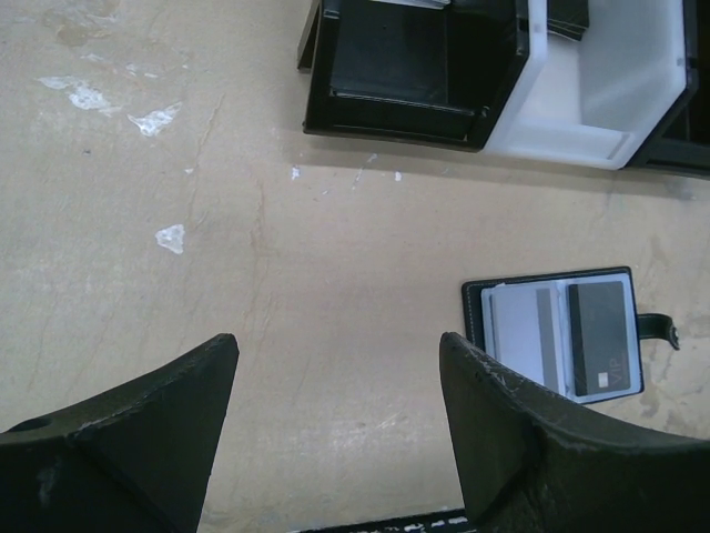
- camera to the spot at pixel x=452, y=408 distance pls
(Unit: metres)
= 0.128
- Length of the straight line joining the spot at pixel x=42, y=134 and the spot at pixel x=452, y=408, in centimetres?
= 25.6
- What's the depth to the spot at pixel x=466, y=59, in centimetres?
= 29.1
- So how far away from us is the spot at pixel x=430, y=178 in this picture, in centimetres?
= 30.5
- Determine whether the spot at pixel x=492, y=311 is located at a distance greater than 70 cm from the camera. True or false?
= False
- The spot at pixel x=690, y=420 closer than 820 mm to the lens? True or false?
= True
